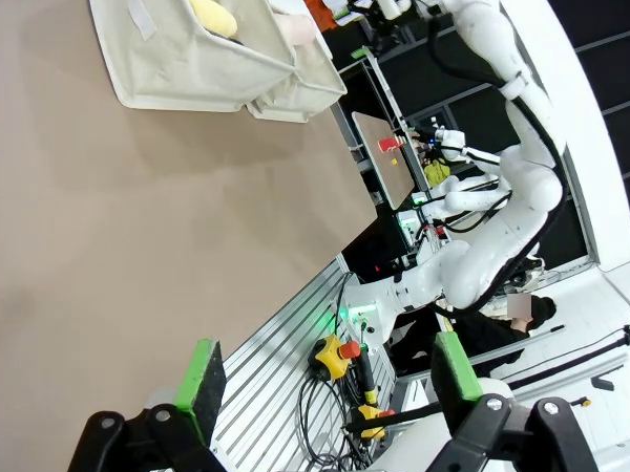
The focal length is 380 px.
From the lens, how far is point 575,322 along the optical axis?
3.26m

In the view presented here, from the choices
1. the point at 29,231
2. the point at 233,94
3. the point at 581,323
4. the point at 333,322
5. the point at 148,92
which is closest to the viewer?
the point at 29,231

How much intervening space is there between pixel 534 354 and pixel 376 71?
3.54 metres

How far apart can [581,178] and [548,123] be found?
426.8 centimetres

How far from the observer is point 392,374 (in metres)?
1.23

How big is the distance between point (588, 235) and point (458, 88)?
256.8 centimetres

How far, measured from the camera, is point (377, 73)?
4184 mm

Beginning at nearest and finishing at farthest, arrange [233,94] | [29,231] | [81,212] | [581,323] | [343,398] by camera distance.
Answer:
[29,231], [81,212], [233,94], [343,398], [581,323]

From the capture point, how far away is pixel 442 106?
13.889 ft

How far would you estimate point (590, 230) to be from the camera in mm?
4002

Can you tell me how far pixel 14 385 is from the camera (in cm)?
19.6

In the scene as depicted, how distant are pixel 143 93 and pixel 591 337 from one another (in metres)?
3.93

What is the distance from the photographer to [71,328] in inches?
10.24

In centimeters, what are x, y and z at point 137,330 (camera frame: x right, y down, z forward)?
(-16.5, 8.7, 31.9)

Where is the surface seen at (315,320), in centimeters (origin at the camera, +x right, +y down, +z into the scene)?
(0.1, 20.6, 91.5)

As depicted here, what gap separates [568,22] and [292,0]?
162.19 inches

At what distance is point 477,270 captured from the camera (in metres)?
0.88

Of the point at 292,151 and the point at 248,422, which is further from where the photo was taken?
the point at 292,151

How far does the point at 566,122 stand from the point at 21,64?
16.152 feet

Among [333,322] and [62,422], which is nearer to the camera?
[62,422]

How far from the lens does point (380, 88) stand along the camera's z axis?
4323 millimetres

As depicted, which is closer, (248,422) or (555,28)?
(248,422)

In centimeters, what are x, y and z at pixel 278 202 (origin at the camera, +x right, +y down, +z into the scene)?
(-6.3, -5.7, 65.6)
